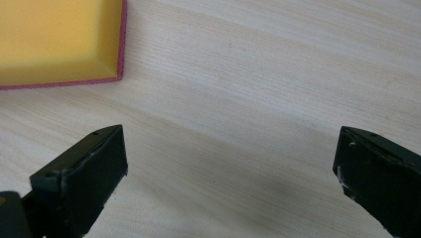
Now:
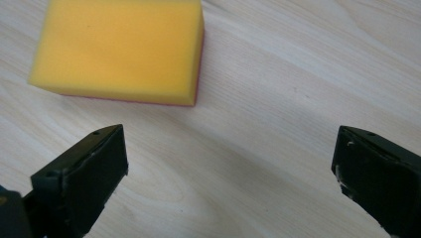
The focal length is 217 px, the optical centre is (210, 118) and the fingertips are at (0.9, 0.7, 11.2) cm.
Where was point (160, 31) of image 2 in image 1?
out of view
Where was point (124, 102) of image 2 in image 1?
[43, 88]
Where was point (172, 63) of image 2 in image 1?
[75, 25]
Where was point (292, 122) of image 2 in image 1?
[230, 79]
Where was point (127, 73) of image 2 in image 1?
[25, 44]
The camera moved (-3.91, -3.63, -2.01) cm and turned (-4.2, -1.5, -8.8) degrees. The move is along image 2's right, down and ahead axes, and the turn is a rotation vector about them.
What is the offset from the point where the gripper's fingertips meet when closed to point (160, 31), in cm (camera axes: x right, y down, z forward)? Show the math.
In image 1: out of view, so can't triangulate
Depth by eye ≈ 14.1 cm
Right of the camera = (x - centre x) · depth / focal length = (160 - 210) · 14.1 / 217 = -3.2 cm
Down from the camera = (y - centre y) · depth / focal length = (31 - 118) · 14.1 / 217 = -5.7 cm
Offset = (right, down, depth) - fingertips = (-3.2, -5.7, 14.1) - (0.9, 0.7, 11.2) = (-4.1, -6.4, 2.9) cm
Would the fingertips close on that exact spot? no
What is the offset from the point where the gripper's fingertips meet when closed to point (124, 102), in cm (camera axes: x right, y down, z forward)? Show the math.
In image 1: (43, 88)
Lens distortion: small
Without the rotation = (43, 88) rotated by (4.2, 1.5, 8.8) degrees = (57, 48)
Disparity in x = 57 - 124 = -67 px
Pixels from centre = 57 - 210 = -153 px
Depth = (focal length · move right - pixels from centre · move ahead) / disparity = (217 · (-3.91) - (-153) · (-2.01)) / (-67) = (-848.47 - 307.53) / (-67) = -1156 / (-67) = 17.3 cm
Right of the camera = (x - centre x) · depth / focal length = (124 - 210) · 17.3 / 217 = -6.9 cm
Down from the camera = (y - centre y) · depth / focal length = (102 - 118) · 17.3 / 217 = -1.3 cm
Offset = (right, down, depth) - fingertips = (-6.9, -1.3, 17.3) - (0.9, 0.7, 11.2) = (-7.8, -2.0, 6.1) cm
Would the fingertips close on that exact spot? no
